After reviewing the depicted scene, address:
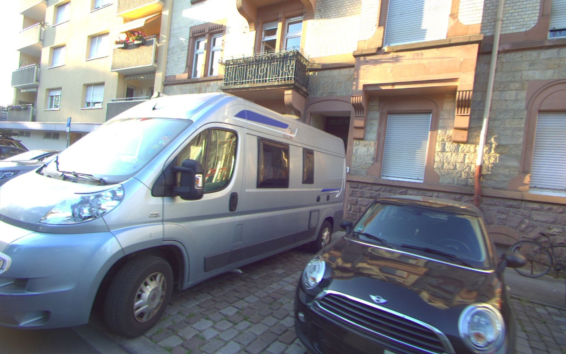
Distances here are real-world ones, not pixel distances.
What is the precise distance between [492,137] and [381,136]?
260 cm

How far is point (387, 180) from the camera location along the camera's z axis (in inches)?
313

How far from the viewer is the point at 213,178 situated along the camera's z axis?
3.68 m

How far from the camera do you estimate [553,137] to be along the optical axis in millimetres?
6508

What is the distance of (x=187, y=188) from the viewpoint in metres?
2.62

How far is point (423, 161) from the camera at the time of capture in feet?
25.7

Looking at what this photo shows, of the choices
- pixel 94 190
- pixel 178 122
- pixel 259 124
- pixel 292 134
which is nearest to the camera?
pixel 94 190

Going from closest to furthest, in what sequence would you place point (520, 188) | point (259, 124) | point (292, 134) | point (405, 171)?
point (259, 124)
point (292, 134)
point (520, 188)
point (405, 171)

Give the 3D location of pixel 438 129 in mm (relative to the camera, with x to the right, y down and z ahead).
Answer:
(3993, -1363, 7516)

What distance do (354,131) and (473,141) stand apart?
118 inches

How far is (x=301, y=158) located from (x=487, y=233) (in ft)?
8.94

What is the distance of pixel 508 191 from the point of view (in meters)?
6.71

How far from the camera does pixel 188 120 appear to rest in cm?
307

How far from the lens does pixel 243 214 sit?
3575 mm

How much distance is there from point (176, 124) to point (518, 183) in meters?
7.45

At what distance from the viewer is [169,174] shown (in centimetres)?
268

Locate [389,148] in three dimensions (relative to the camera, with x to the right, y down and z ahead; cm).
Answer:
(301, -101, 831)

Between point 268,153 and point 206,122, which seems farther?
point 268,153

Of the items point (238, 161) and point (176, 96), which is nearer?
point (238, 161)

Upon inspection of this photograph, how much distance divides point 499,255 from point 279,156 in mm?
3066

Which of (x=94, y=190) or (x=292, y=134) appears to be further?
(x=292, y=134)

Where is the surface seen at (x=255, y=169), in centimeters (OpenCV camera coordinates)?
(-37, -19, 374)

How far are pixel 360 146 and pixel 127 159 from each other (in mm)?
6955
